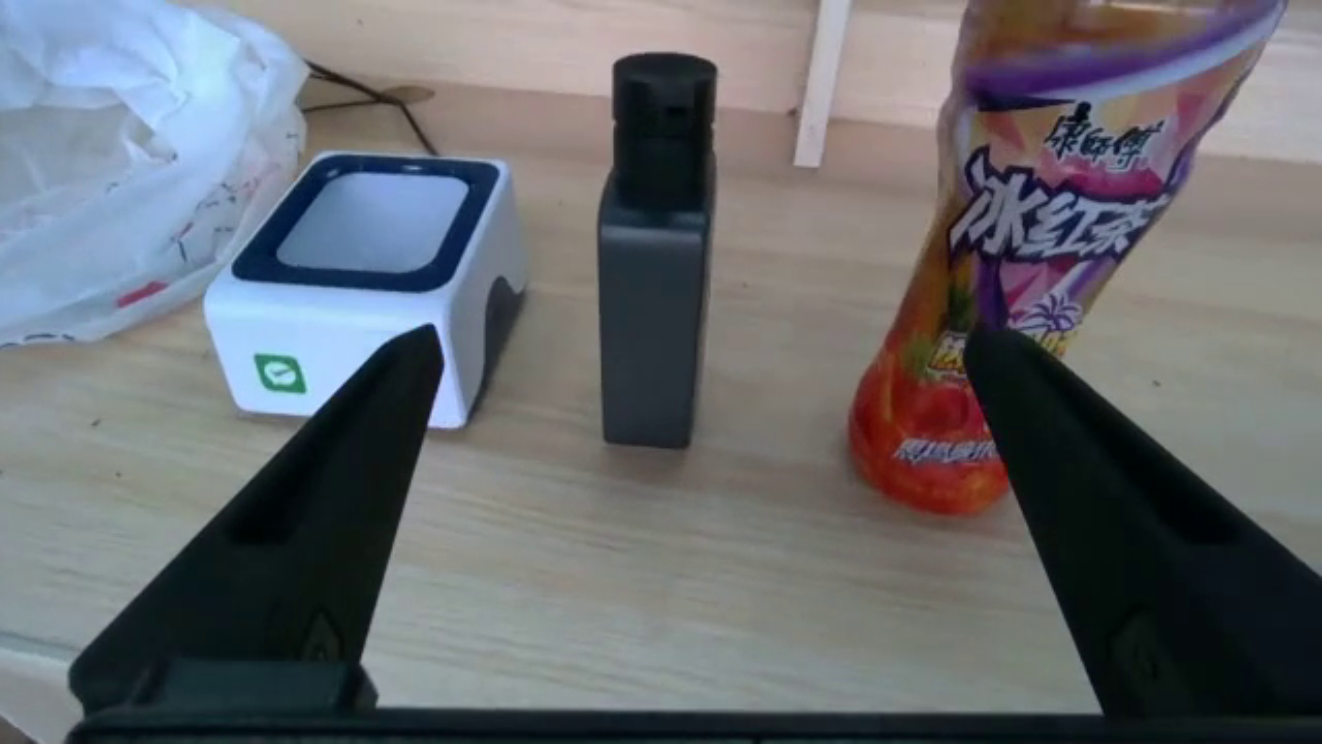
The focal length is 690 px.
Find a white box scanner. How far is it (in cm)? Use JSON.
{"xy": [372, 290], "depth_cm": 24.8}
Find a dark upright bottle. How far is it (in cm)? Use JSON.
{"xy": [659, 269], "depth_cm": 20.8}
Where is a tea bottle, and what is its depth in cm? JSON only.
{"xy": [1033, 246], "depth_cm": 17.6}
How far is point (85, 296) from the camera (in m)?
0.301
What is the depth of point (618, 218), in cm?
20.5
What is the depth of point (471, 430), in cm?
27.4
